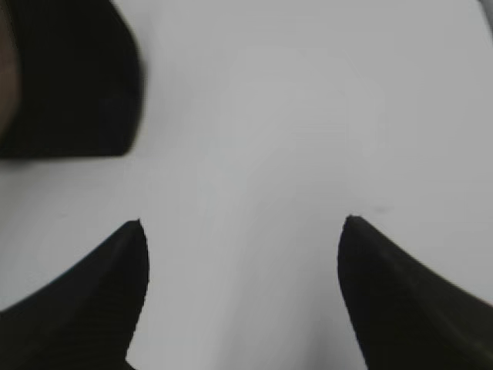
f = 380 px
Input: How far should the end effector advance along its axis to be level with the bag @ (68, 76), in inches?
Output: Still 10.0 in.
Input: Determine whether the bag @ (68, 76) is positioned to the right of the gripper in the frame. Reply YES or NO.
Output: NO
